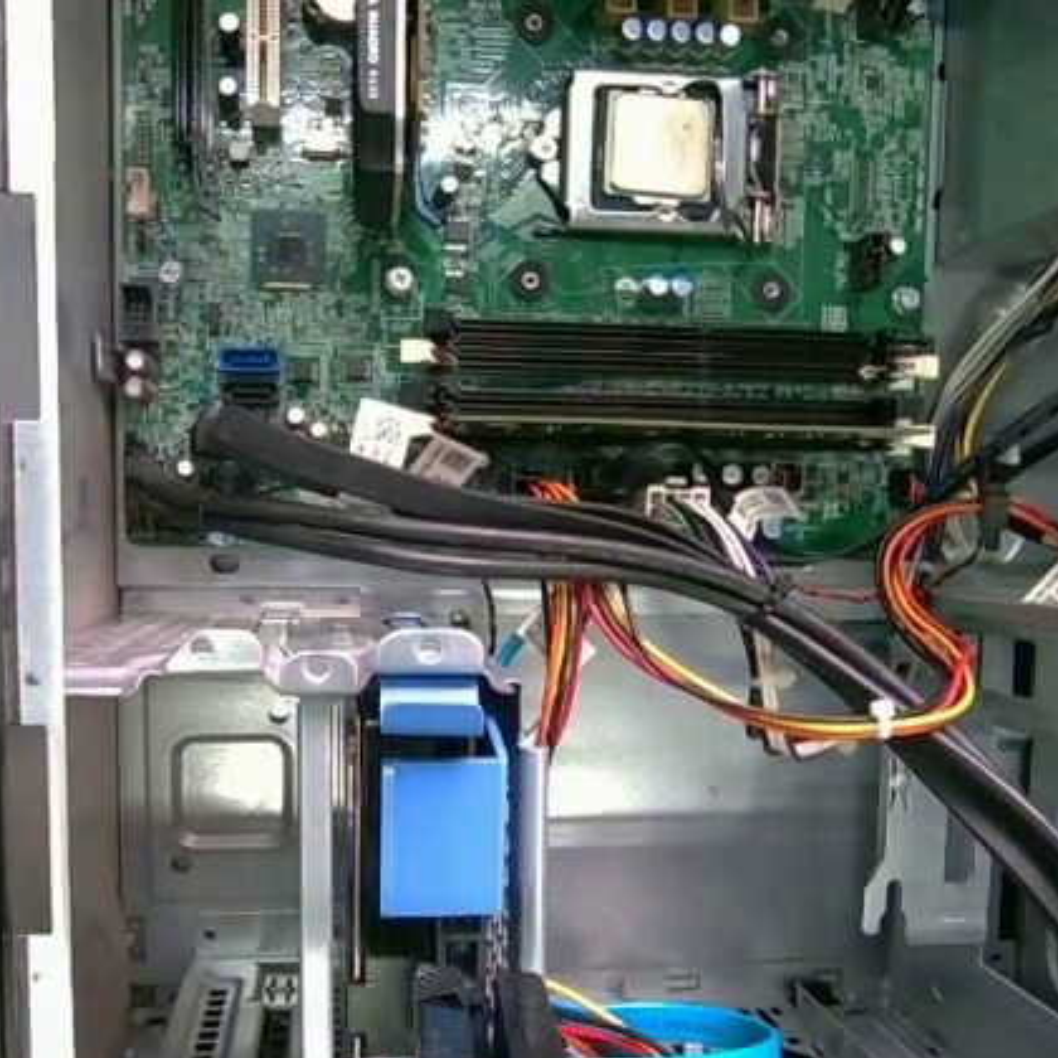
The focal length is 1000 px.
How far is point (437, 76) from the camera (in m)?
0.291
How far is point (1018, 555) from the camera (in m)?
0.297
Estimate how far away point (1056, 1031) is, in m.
0.253
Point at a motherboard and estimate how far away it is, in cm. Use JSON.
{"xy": [608, 238], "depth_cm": 29.8}
